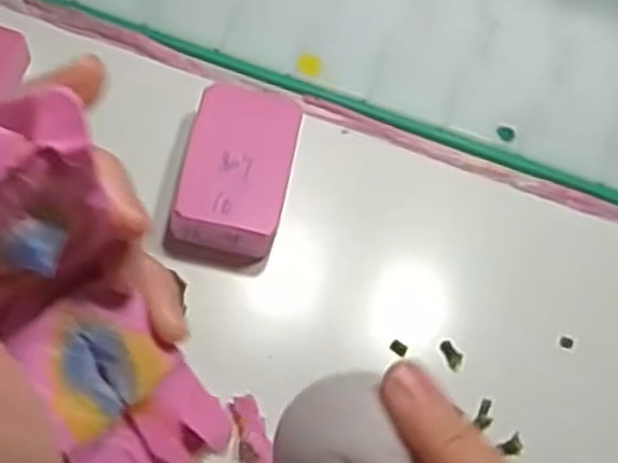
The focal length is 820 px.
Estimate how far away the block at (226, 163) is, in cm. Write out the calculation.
Endpoints: (258, 89), (217, 260)
Physical span: about 7.8 cm
Span in the image = sqrt((258 - 217)^2 + (260 - 89)^2) = 176 px
Distance from the camera = focal length * physical span / span in the image = 820 * 7.8 / 176 = 36.3 cm
